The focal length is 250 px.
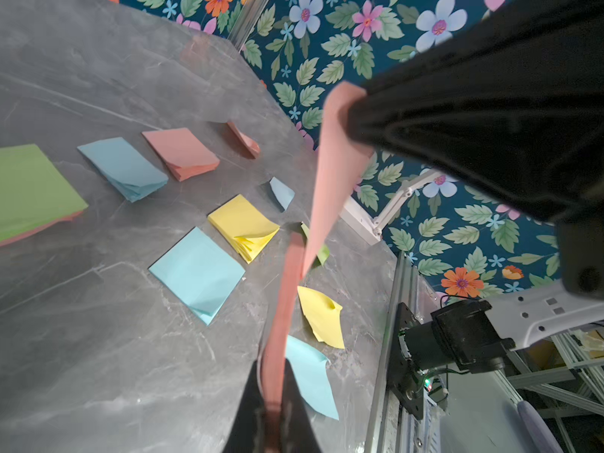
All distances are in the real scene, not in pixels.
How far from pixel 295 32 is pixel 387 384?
2.486ft

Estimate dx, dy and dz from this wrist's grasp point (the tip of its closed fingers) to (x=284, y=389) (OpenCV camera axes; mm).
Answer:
(5, -6, -19)

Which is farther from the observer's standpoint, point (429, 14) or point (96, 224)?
point (429, 14)

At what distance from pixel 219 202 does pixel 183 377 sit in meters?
0.205

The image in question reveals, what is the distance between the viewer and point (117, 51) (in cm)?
35.4

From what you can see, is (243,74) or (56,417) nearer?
(56,417)

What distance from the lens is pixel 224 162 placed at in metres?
0.394

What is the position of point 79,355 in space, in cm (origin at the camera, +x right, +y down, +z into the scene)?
(-15.8, 8.6, 16.2)

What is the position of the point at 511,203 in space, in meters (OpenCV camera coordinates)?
(0.072, -0.007, 0.096)

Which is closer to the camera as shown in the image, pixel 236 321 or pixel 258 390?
pixel 258 390

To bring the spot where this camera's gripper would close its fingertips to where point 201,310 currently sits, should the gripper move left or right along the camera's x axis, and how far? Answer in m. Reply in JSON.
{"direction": "left", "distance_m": 0.089}

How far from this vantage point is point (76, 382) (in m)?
0.155

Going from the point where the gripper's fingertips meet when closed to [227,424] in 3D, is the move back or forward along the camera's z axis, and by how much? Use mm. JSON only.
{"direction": "forward", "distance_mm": 114}

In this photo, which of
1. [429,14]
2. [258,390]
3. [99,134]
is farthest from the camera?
[429,14]

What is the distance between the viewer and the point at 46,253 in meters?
0.177

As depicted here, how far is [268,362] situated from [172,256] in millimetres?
214

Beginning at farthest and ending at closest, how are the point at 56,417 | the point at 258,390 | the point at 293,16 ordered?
the point at 293,16 → the point at 56,417 → the point at 258,390

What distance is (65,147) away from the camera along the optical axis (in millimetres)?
228

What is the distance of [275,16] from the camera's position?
2.177 ft

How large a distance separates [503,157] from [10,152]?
0.332m

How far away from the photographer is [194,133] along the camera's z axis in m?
0.381

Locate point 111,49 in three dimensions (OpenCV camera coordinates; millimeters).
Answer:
(-282, -245, 347)

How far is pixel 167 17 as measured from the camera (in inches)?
20.34

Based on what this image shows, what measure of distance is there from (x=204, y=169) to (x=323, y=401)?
0.309 metres

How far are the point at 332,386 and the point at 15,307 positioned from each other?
0.313m

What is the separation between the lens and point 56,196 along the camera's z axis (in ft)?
0.633

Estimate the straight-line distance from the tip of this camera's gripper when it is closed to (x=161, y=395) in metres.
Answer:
0.154
